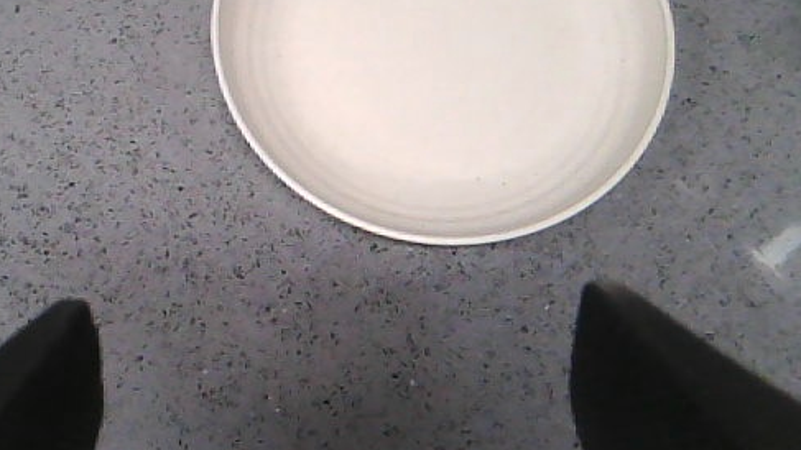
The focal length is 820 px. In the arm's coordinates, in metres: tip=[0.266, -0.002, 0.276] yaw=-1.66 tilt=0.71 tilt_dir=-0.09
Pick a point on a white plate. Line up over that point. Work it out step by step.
White plate: pixel (443, 40)
Where the gripper would land: (324, 397)
Offset right in the picture ≈ 0.053 m
Offset up in the picture ≈ 0.153 m
Picture right, in the arm's axes = (cos(yaw), sin(yaw)) = (cos(-1.66), sin(-1.66)) = (-0.089, -0.996)
Picture up, in the arm's axes = (-sin(yaw), cos(yaw)) = (0.996, -0.089)
Move = offset right × picture right + offset up × picture up = 0.053 × (-0.089, -0.996) + 0.153 × (0.996, -0.089) = (0.148, -0.066) m
Goal = tip + move = (0.266, -0.002) + (0.148, -0.066) = (0.414, -0.068) m
Length of the move = √(0.148² + (-0.066)²) = 0.162 m
Already lined up (within 0.02 m)? 0.162 ≥ 0.02, so no
